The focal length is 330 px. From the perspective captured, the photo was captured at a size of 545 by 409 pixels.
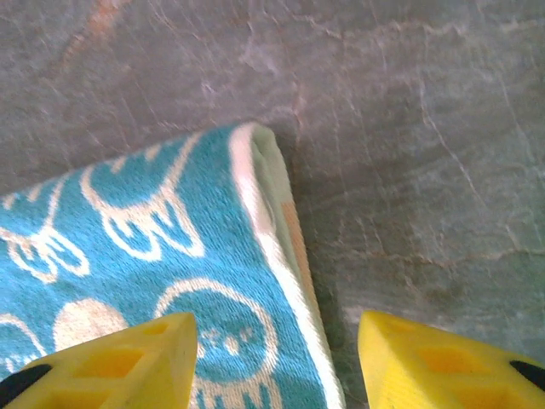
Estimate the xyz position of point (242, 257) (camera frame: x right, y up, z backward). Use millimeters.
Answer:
(-11, -18, -109)

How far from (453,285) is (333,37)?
8.7 cm

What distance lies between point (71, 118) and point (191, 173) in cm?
7.5

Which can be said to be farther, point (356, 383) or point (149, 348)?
point (356, 383)

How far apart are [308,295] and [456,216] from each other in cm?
5.2

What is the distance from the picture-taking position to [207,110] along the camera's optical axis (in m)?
0.120

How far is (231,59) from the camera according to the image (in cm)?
11.3

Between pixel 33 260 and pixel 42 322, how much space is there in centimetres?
3.3

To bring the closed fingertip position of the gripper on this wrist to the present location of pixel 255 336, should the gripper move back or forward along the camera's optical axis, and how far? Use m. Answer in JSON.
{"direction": "forward", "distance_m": 0.025}

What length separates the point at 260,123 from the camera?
0.115 m

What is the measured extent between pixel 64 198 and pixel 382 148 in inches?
4.65

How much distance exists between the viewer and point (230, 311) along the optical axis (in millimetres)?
119

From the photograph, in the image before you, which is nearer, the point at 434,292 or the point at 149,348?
the point at 149,348

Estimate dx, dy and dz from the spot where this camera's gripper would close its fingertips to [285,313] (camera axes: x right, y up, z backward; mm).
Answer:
(3, -3, -19)

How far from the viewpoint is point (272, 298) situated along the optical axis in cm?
11.2

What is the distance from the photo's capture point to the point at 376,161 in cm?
10.5

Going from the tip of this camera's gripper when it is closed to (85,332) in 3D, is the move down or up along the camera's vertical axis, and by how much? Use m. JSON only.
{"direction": "down", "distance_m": 0.023}

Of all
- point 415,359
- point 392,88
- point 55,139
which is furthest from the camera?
point 55,139

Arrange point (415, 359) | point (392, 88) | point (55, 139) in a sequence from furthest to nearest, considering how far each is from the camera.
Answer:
point (55, 139)
point (392, 88)
point (415, 359)

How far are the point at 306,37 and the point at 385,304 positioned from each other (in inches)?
3.61

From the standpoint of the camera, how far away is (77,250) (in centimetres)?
13.1

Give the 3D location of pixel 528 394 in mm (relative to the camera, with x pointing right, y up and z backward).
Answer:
(42, -32, -55)

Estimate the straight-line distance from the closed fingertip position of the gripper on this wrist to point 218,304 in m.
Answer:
0.034

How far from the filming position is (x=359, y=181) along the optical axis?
108 millimetres

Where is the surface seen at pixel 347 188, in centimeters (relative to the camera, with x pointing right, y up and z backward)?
(2.4, 0.4, -11.0)

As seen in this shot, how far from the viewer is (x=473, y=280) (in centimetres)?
10.3

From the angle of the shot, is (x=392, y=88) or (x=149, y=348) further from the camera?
(x=392, y=88)
